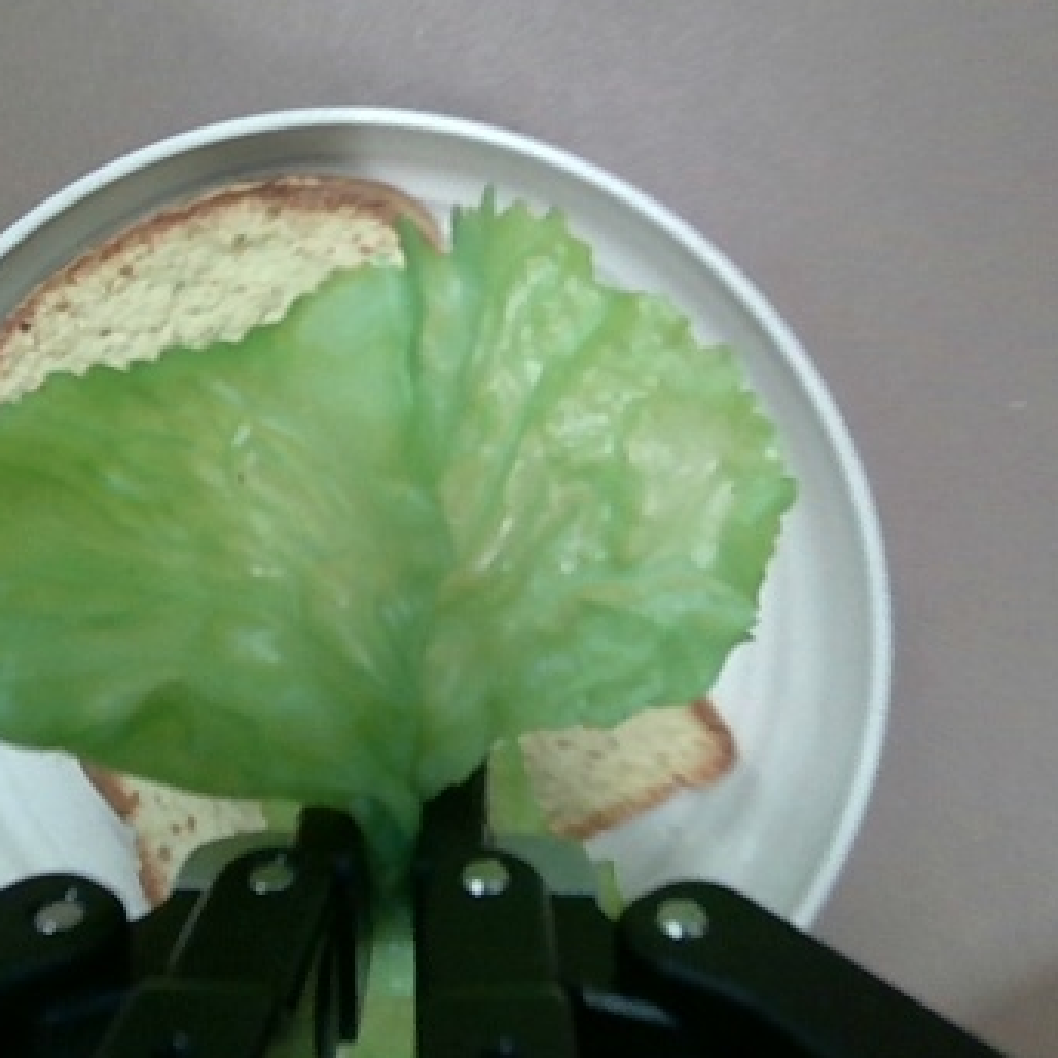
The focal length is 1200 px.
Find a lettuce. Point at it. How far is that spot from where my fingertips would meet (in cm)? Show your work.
Where the fingertips would meet: at (412, 794), depth ≈ 16.4 cm
Lettuce: at (365, 541), depth ≈ 12.4 cm
Ahead = object depth − fingertip depth = 12.4 − 16.4 = -4.0 cm
Right of the fingertips ≈ -0.2 cm
Down from the fingertips ≈ -4.1 cm
Total distance = √(ahead² + right² + down²) = √((-4.0)² + (-0.2)² + (-4.1)²) = 5.7 cm
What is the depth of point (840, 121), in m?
0.25
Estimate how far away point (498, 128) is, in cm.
24.7
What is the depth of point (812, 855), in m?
0.23
